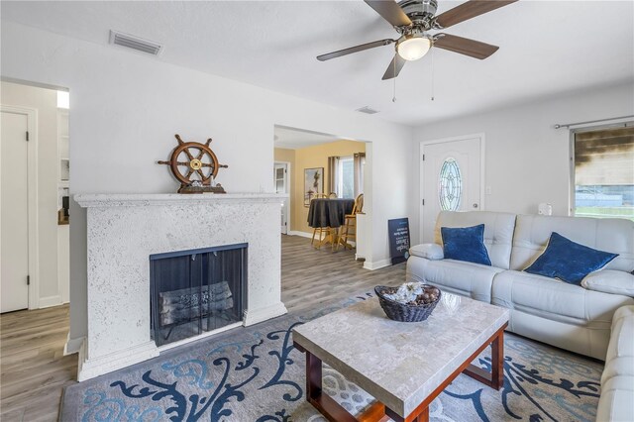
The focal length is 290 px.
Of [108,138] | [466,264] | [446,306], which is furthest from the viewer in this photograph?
[466,264]

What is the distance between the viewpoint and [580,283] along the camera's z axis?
226 centimetres

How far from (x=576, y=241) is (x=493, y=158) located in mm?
1938

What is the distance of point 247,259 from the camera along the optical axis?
278 cm

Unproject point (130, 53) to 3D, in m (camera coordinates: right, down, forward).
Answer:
(-1.52, -1.28, 2.38)

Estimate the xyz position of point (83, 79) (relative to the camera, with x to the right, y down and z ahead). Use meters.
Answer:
(-1.76, -0.99, 2.20)

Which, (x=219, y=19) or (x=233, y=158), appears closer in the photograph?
(x=219, y=19)

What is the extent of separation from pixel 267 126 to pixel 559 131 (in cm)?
358

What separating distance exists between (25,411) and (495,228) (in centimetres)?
396

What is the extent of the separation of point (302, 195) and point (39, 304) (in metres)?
5.64

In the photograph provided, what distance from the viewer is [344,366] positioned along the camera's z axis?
4.27 feet

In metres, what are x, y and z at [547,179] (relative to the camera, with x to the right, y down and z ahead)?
(2.96, -0.40, 3.74)

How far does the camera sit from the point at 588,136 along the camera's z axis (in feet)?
11.5

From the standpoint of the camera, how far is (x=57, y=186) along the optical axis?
3.19 metres

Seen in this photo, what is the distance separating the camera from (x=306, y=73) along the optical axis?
9.27 feet

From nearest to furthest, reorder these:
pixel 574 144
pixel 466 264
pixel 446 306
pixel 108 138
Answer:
pixel 446 306
pixel 108 138
pixel 466 264
pixel 574 144

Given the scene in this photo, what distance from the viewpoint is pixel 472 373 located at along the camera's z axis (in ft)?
6.17

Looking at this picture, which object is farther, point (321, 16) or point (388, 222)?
point (388, 222)

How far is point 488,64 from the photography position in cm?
266

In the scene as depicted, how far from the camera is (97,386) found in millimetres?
1857

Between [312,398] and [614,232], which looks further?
[614,232]

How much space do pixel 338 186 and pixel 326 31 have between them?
5059mm

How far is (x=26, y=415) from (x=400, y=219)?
4.68m
